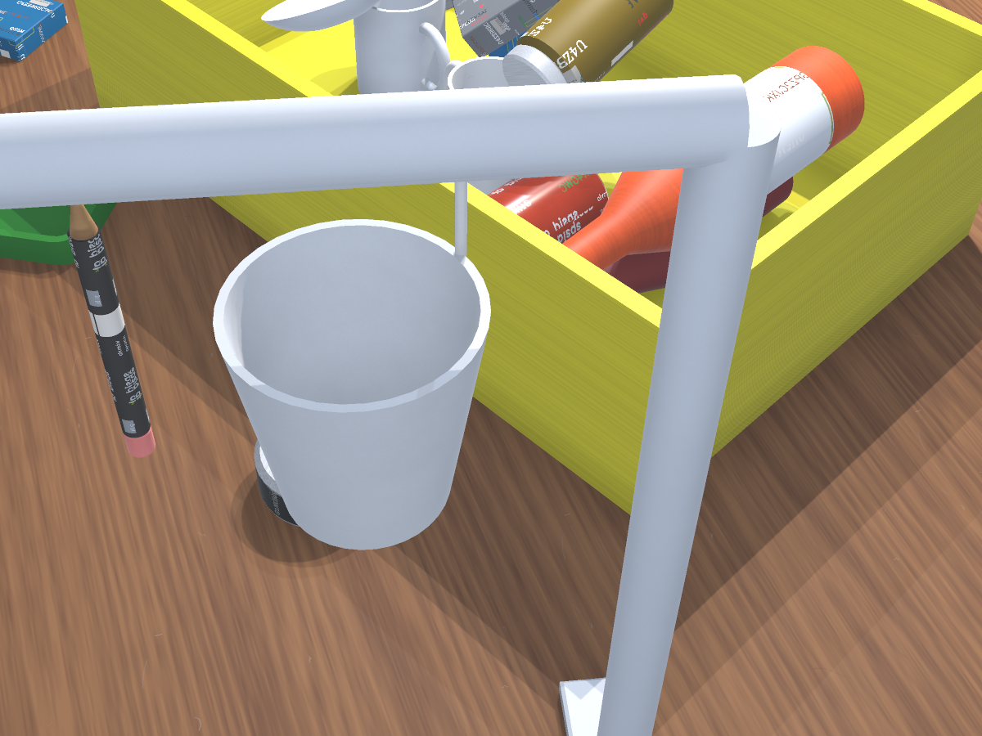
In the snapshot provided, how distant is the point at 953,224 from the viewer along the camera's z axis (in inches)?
39.86

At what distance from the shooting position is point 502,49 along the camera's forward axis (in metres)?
1.144

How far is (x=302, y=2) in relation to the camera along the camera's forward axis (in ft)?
3.606

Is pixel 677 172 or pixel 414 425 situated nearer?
pixel 414 425

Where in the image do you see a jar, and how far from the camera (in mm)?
(581, 40), 962 mm

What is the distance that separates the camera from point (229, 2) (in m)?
1.160

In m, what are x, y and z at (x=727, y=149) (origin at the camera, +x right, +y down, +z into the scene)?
(0.067, -0.062, 0.377)

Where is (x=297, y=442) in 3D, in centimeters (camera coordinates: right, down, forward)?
(-5.5, 2.1, 38.3)

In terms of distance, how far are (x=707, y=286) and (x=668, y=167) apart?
0.162 ft

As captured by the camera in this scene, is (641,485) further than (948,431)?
No

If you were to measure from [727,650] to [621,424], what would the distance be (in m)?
0.147

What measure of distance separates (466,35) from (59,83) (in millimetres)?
373

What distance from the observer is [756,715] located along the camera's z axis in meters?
0.764

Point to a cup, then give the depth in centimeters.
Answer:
[356, 347], 44.8 centimeters

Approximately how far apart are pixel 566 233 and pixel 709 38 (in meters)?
0.267

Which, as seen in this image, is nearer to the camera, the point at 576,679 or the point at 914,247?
the point at 576,679

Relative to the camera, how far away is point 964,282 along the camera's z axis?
1017 mm

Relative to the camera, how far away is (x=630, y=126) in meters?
0.371

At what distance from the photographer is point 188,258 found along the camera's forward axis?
1.021 metres
